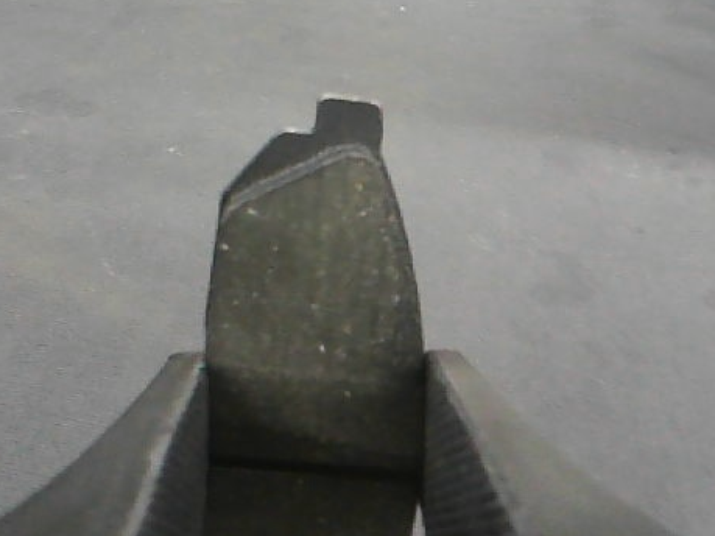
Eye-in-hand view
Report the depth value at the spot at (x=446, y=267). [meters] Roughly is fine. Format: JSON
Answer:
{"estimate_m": 0.54}
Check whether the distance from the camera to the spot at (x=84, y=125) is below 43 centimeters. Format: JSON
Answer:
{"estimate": false}
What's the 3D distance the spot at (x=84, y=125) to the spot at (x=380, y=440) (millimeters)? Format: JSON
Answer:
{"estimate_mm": 574}
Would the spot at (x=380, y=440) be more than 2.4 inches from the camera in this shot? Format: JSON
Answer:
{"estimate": true}
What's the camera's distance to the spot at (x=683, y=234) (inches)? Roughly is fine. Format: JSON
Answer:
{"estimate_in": 24}
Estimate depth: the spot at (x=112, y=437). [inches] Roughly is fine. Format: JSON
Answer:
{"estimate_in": 4}
